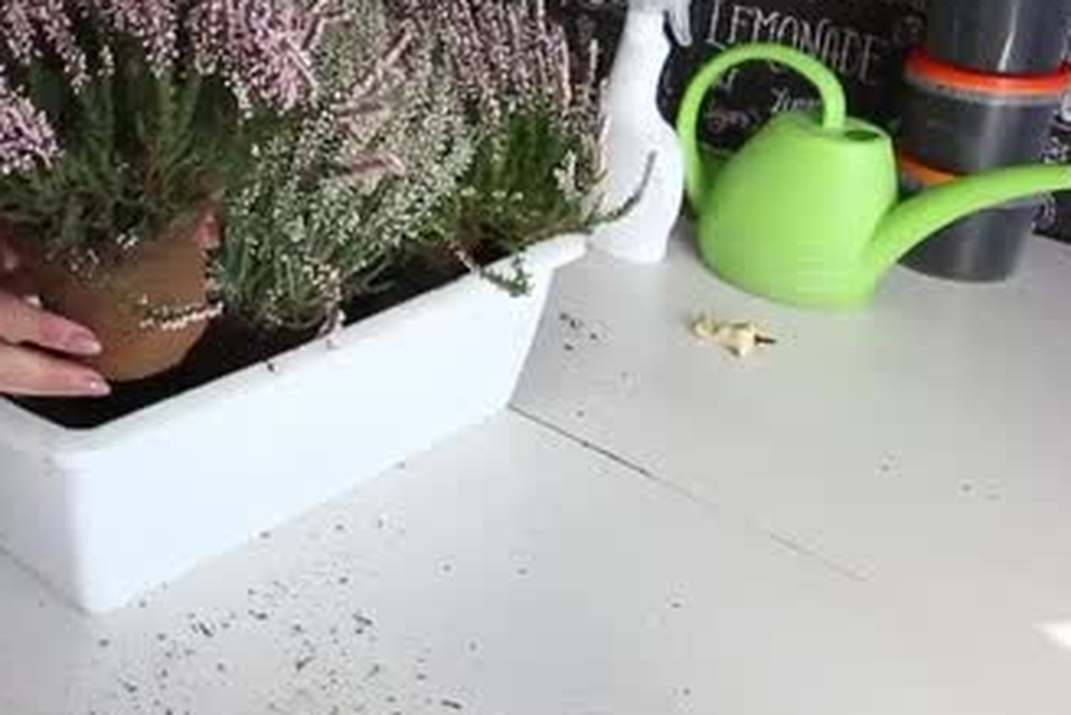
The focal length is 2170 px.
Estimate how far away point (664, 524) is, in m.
1.427
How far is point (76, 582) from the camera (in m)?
1.314
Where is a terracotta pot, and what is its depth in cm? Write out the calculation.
Pixel: (135, 301)
Opposite edges: (47, 308), (207, 288)
Size in the image = √((207 - 47)² + (308 - 288)²) = 161 px
Physical size ≈ 9.3 cm
Distance = focal length · physical size / size in the image = 2170 · 9.3 / 161 = 125.3 cm
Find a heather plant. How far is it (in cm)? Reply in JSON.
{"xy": [40, 34], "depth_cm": 121.8}
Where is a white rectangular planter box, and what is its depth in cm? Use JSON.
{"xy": [243, 442], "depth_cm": 133.3}
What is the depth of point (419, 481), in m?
1.457
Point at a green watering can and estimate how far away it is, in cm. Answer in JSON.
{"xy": [824, 194], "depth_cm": 172.2}
